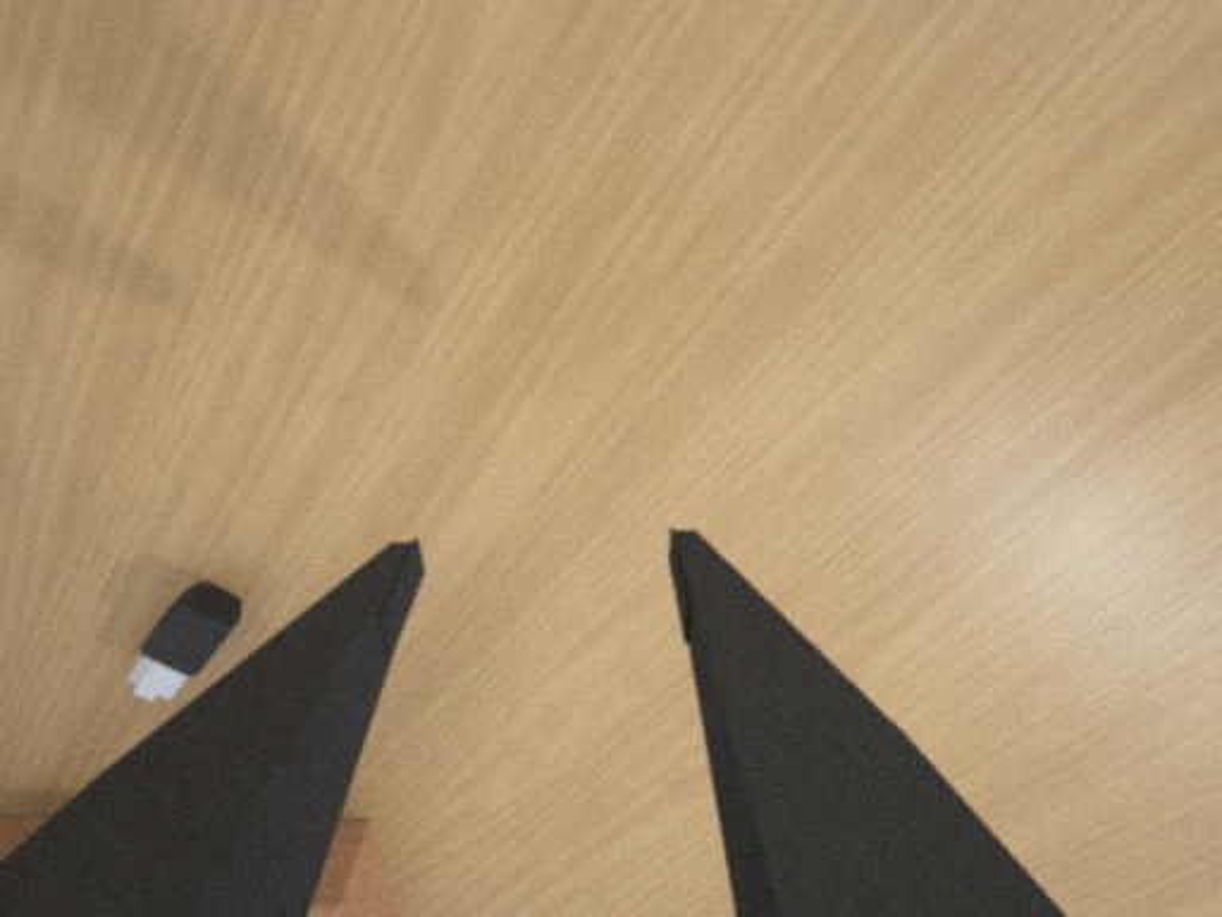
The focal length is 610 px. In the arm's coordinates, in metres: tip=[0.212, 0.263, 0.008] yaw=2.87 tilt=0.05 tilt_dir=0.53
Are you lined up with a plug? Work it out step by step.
Plug: at (184, 638)
Where the gripper would land: (562, 442)
Error right in the image ≈ -0.094 m
Error up in the image ≈ -0.044 m
Image right, in the arm's axes = (cos(yaw), sin(yaw)) = (cos(2.87), sin(2.87)) = (-0.963, 0.268)
Image up, in the arm's axes = (-sin(yaw), cos(yaw)) = (-0.268, -0.963)
Move = error right × image right + error up × image up = -0.094 × (-0.963, 0.268) + (-0.044) × (-0.268, -0.963) = (0.102, 0.017) m
Target = tip + move = (0.212, 0.263) + (0.102, 0.017) = (0.314, 0.280) m
Distance to move = √(0.102² + 0.017²) = 0.103 m
Lined up (within 0.02 m)? 0.103 ≥ 0.02, so no
